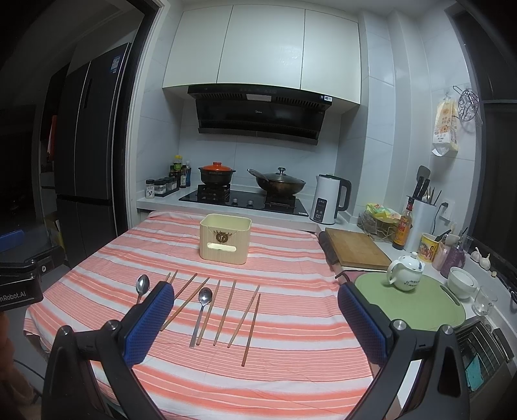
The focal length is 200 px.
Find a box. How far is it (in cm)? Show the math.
Position in the image: (223, 235)
Endpoints: (199, 235), (249, 242)
Size in the image = sqrt((249 - 199)**2 + (242 - 235)**2) = 50 px
Actual size ~ 16.1 cm
Distance = focal length * actual size / size in the image = 200 * 16.1 / 50 = 64.4 cm
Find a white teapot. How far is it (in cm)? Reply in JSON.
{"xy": [404, 271], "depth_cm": 41.3}
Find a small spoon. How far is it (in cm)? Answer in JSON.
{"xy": [205, 293], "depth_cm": 46.1}
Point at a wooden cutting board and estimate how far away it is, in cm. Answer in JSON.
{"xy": [356, 250], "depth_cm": 65.8}
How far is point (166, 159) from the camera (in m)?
1.290
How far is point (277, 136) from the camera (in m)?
1.387
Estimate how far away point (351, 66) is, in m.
0.838
